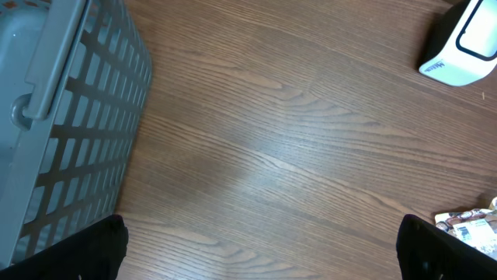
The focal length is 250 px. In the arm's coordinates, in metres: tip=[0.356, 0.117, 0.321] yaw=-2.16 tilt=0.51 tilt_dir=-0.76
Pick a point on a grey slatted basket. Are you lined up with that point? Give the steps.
Grey slatted basket: pixel (74, 102)
Spot straight below the gripper: (231, 169)
Gap right in the picture ≈ -0.125 m
Gap up in the picture ≈ 0.067 m
Picture right, in the arm's axes = (cos(yaw), sin(yaw)) = (cos(-2.16), sin(-2.16)) = (-0.556, -0.831)
Picture up, in the arm's axes = (-sin(yaw), cos(yaw)) = (0.831, -0.556)
Move = gap right × picture right + gap up × picture up = -0.125 × (-0.556, -0.831) + 0.067 × (0.831, -0.556) = (0.125, 0.067) m
New position = tip + move = (0.356, 0.117) + (0.125, 0.067) = (0.481, 0.184) m
Distance to move = √(0.125² + 0.067²) = 0.142 m
Lined up (within 0.02 m)? 0.142 ≥ 0.02, so no
